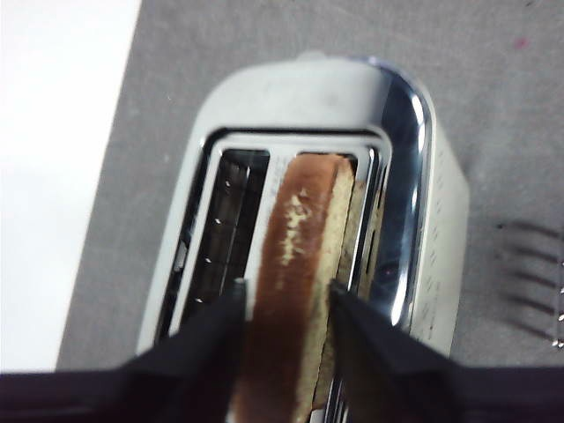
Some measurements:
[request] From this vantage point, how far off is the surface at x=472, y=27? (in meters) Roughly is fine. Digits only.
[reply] 0.37
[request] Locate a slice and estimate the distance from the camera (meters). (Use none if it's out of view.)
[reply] x=299, y=256, 0.12 m
